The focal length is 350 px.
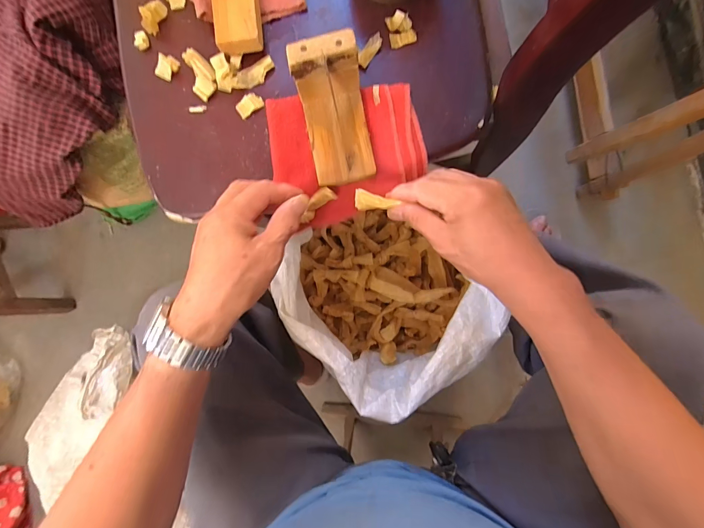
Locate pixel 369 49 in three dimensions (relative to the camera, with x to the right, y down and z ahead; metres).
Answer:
(0.019, -0.228, 0.368)

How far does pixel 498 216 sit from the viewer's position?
25.9 cm

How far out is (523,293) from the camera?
0.26 meters

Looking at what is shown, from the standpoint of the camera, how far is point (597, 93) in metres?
0.57

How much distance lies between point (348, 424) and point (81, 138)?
0.70 meters

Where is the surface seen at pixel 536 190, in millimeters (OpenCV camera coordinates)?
(390, -156, 732)

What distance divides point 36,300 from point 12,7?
59.8 cm

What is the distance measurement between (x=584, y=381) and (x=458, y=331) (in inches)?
7.04

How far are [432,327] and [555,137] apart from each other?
1.706 feet

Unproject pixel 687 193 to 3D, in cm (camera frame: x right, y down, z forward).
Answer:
(71.8, -15.2, 74.2)

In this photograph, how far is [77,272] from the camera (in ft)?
2.88

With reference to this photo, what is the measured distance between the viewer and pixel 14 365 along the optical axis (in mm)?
856

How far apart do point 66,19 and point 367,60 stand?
16.77 inches

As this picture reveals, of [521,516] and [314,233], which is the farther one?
[314,233]

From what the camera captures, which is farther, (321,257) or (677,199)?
(677,199)

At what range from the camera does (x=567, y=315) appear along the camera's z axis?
0.801 feet

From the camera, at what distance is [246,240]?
270 millimetres

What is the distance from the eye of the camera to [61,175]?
0.52 metres

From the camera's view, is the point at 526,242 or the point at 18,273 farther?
the point at 18,273

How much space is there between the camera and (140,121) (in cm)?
38.8

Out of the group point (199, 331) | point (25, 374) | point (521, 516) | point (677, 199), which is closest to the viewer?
point (199, 331)

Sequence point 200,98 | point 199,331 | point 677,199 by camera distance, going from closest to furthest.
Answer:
point 199,331 < point 200,98 < point 677,199

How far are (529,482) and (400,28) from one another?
0.49m
